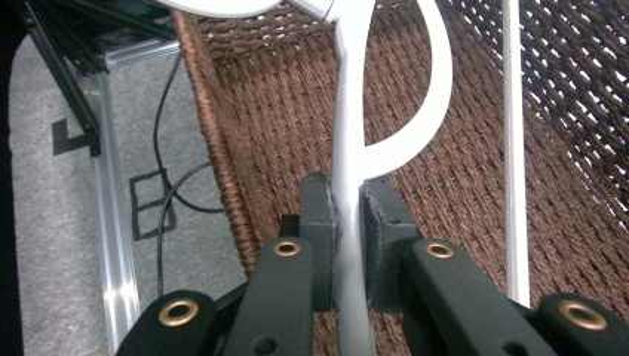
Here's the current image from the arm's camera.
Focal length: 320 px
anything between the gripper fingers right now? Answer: A white plastic-looking shaft with a curved loop
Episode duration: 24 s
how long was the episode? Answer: The episode lasted 24 s.
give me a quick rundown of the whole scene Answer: A black two-finger gripper with brass-coloured fasteners is closed on a white shaft with a curved loop, over a brown woven basket. A thin white rod is also visible to the right. On the left there's grey carpet-like flooring with a metal rail, a black cable and some dark square markings.
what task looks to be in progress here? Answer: Picking up or placing a white object
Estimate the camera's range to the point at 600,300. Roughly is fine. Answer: 23 cm
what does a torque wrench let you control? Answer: It lets you control how much torque is applied when tightening a fastener.
